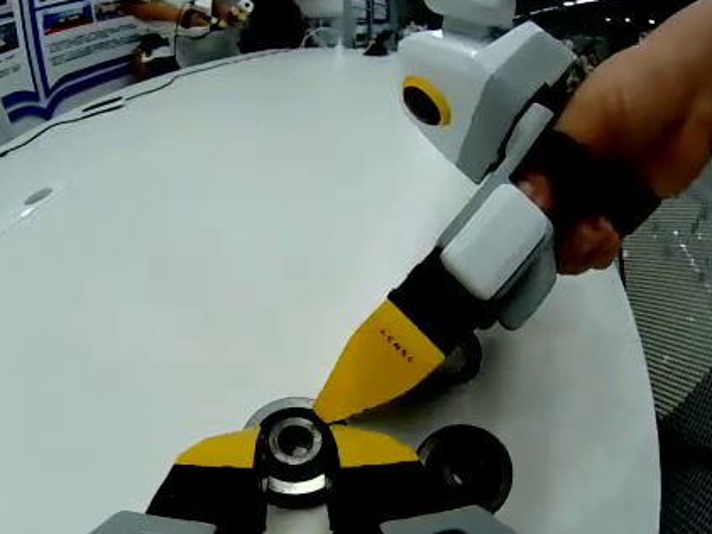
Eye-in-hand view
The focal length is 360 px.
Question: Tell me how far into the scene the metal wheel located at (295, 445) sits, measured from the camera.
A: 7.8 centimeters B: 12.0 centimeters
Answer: B

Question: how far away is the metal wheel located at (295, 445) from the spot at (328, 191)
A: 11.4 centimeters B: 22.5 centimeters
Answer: B

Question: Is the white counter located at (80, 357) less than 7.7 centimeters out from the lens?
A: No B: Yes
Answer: A

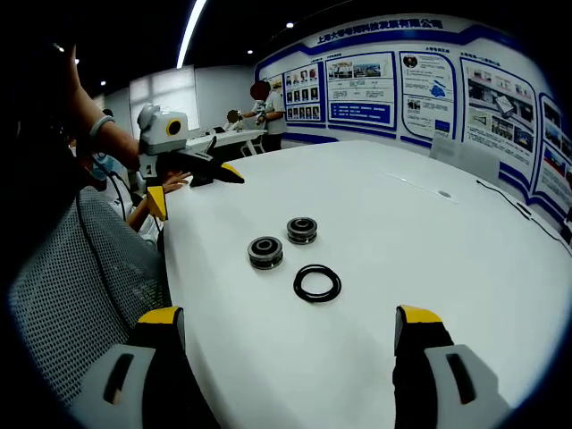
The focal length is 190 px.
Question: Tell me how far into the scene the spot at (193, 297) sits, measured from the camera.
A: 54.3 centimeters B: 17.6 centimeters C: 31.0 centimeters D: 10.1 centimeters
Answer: B

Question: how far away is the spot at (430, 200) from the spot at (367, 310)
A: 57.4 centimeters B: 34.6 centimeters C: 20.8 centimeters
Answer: B

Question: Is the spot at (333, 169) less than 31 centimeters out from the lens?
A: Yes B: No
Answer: B

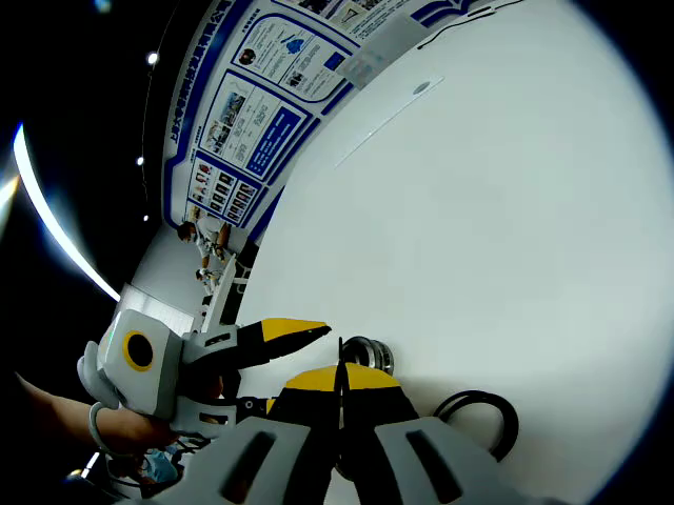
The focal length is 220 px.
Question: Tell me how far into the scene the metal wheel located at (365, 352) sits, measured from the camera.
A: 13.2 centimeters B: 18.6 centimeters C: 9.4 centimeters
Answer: A

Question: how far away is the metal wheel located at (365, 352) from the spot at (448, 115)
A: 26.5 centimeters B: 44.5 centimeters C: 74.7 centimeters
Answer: A

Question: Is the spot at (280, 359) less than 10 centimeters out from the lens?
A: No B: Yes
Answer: A

